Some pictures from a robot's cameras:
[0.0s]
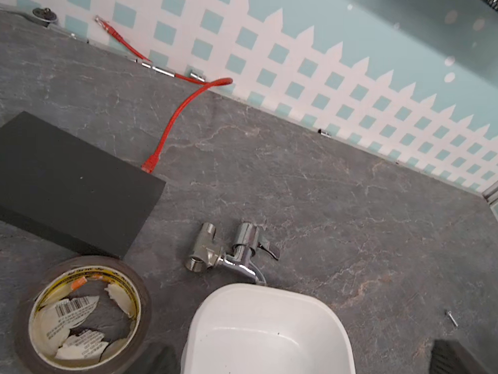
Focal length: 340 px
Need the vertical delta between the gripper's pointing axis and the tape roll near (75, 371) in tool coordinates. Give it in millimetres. In the tool frame, the up-or-down offset from the tool line to the tape roll near (75, 371) is 155 millimetres down.
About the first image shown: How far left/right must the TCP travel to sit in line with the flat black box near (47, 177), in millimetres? The sideways correction needed to align the end effector with the flat black box near (47, 177) is 243 millimetres to the left.
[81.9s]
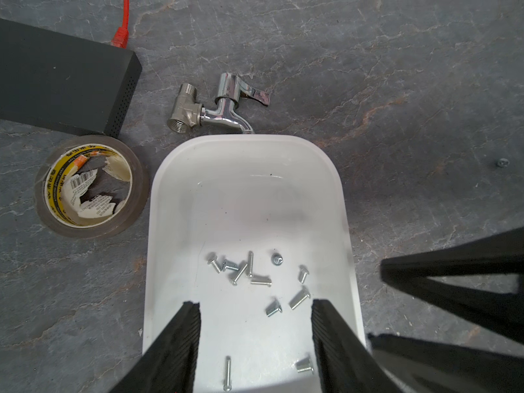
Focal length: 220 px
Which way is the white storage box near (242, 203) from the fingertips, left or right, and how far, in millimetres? Taken left-right from the claw, the white storage box near (242, 203) is located 11 millimetres to the left.
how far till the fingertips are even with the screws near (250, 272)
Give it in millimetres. Along the tool axis, the screws near (250, 272) sit beyond the tool tip by 105 millimetres.
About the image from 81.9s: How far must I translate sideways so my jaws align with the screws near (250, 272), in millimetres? In the left-right direction, the screws near (250, 272) are displaced from the claw by 2 millimetres to the left.
